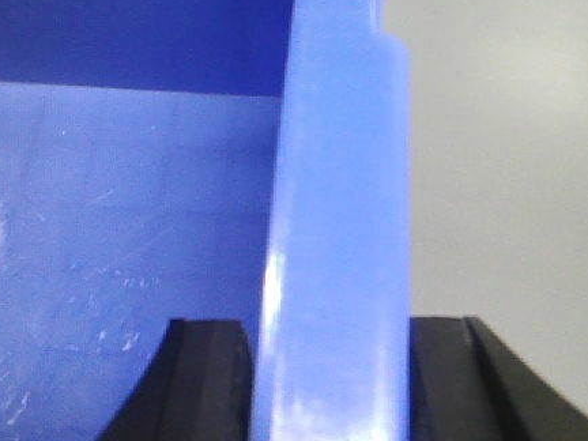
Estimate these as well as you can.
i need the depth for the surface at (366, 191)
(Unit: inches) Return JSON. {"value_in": 4.3}
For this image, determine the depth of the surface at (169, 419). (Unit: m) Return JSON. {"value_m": 0.089}
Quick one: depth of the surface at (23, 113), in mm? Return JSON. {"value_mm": 321}
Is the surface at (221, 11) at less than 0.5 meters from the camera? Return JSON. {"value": true}
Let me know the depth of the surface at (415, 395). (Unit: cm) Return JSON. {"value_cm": 9.7}
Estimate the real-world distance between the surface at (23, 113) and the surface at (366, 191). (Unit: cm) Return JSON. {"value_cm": 25.8}
